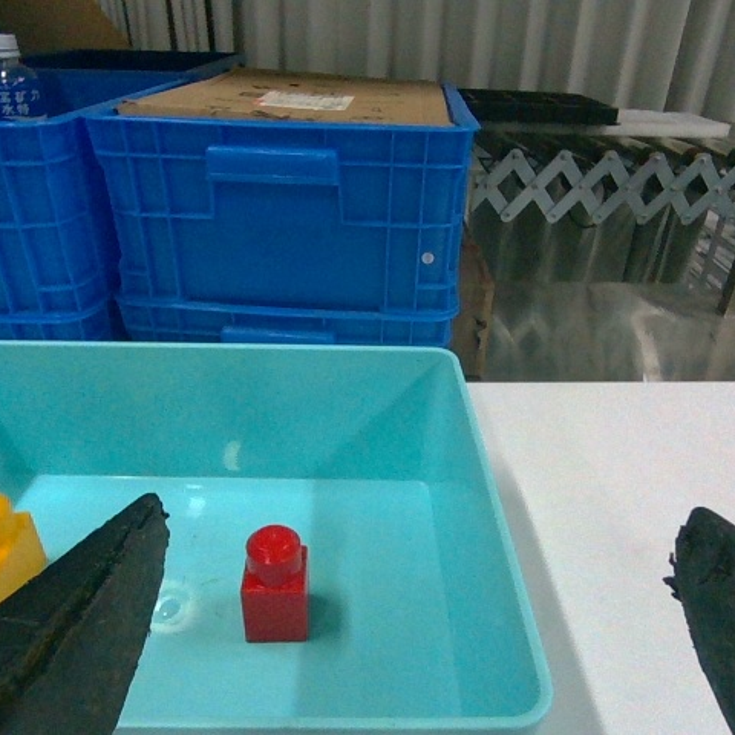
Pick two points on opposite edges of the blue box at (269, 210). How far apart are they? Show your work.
Actual size ≈ 30.1 cm
Opposite edges: (116, 222), (464, 197)
Size in pixels = √((464 − 116)² + (222 − 197)²) = 349 px
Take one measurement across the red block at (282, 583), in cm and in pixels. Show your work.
Actual size ≈ 3.0 cm
Opposite edges: (242, 583), (307, 583)
Size in pixels = 307 − 242 = 65 px
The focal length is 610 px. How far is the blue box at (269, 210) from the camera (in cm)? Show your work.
Depth = focal length × actual size / size in pixels = 610 × 30.1 / 349 = 52.6 cm
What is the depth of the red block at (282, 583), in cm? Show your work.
Depth = focal length × actual size / size in pixels = 610 × 3.0 / 65 = 28.2 cm
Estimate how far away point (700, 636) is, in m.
0.096
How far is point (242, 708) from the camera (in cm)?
27.8
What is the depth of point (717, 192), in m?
1.281
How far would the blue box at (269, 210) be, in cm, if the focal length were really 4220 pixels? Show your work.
Depth = focal length × actual size / size in pixels = 4220 × 30.1 / 349 = 364.0 cm
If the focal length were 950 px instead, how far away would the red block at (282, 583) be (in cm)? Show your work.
Depth = focal length × actual size / size in pixels = 950 × 3.0 / 65 = 43.8 cm
